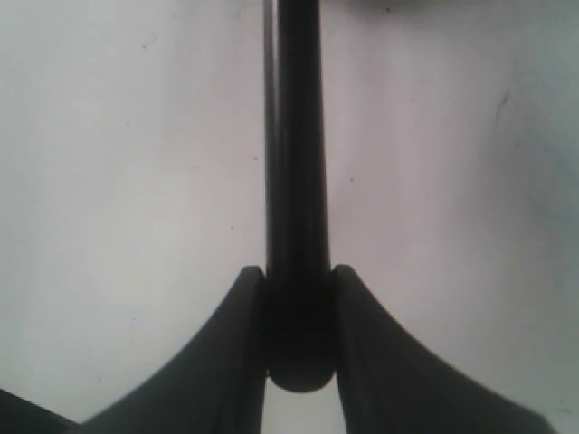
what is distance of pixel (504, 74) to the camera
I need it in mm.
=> 124 mm
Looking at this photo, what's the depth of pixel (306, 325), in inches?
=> 4.2 in
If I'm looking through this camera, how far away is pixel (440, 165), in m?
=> 0.133 m
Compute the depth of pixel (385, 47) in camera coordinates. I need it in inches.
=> 5.1 in
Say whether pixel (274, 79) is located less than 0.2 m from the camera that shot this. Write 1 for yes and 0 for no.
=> 1
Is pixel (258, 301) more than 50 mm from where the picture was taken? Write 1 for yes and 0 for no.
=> 1
